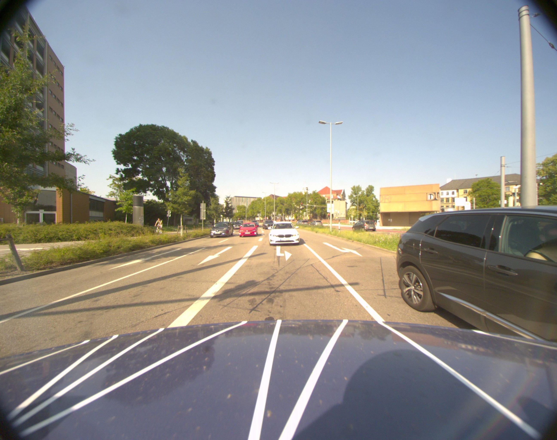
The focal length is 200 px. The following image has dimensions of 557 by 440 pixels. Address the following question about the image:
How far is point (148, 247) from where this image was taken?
38.4 ft

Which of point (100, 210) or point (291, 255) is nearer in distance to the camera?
point (291, 255)

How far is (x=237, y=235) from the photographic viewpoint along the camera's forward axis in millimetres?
22674

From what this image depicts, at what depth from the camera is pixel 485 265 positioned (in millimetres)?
2375

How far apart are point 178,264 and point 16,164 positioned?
559 cm

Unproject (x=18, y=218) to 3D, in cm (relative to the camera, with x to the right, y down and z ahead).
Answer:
(-2413, -32, 1808)

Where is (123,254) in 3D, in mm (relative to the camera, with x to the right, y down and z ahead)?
(-7789, 1591, 9759)

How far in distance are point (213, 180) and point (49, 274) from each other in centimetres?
3339

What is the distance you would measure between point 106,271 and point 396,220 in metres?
44.2

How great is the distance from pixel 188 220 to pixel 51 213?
30.8m

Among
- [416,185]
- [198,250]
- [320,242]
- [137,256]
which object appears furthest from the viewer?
[416,185]

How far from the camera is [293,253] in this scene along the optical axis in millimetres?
9594

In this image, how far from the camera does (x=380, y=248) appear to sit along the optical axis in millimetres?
9593

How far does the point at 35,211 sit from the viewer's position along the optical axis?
20.1 m

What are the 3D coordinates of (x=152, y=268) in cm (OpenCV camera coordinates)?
(-479, 175, 736)

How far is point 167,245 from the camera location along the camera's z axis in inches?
541

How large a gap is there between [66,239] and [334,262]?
19.2 metres

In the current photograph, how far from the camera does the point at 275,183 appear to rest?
55758 mm

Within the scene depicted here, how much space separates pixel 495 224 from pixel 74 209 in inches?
1261

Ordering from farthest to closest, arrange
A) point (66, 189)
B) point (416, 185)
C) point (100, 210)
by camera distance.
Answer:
point (416, 185) → point (100, 210) → point (66, 189)

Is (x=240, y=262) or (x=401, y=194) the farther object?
(x=401, y=194)

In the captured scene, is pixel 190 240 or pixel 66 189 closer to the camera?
pixel 66 189

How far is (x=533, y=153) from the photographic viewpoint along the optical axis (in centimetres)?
508
